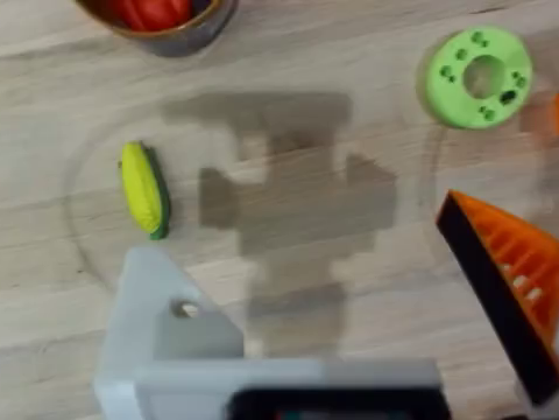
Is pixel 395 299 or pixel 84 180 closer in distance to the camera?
pixel 84 180

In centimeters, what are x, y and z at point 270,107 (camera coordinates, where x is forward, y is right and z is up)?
(43.3, -0.9, 10.4)

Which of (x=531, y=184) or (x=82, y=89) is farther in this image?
(x=531, y=184)

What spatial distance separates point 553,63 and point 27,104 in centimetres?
53.7

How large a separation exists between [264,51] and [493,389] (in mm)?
420

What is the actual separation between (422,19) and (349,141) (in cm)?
14.1

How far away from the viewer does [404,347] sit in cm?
45.4

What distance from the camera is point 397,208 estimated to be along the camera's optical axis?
452 mm

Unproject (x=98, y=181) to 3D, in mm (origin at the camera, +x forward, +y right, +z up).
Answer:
(420, -185, 29)

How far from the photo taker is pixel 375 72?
44.2 cm

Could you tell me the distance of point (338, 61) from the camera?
1.435 ft

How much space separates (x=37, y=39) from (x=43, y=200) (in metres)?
0.163

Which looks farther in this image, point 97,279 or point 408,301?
point 408,301

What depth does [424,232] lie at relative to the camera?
45.5 centimetres

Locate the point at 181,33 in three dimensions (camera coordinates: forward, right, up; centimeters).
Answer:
(34.7, -8.2, 14.6)

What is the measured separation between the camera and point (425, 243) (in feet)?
1.493

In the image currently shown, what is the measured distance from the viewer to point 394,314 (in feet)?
1.486

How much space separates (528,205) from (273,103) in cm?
28.5

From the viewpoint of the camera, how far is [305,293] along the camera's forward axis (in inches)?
17.52

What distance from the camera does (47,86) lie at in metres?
0.410

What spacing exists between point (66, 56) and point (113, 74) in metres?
0.049
